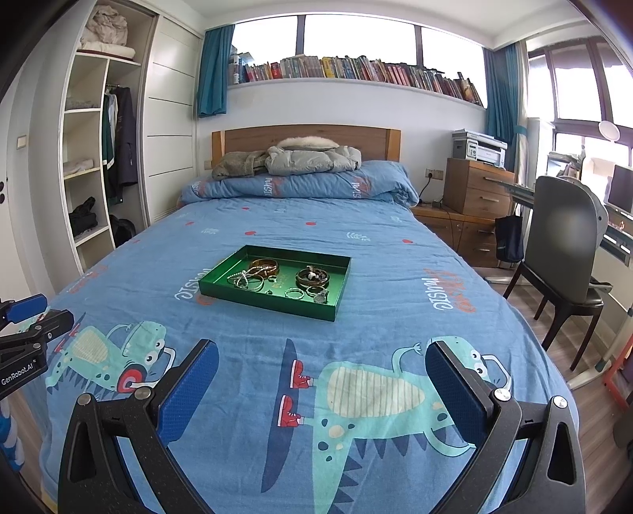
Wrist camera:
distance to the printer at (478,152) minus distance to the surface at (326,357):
109.5 cm
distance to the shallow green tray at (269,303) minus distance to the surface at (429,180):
-142.4 cm
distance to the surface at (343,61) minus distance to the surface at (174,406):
139.8 cm
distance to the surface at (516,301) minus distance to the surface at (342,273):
75.3 cm
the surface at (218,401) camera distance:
27.6 cm
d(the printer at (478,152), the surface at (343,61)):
132.2 cm
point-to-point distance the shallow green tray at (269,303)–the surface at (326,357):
15.8 cm
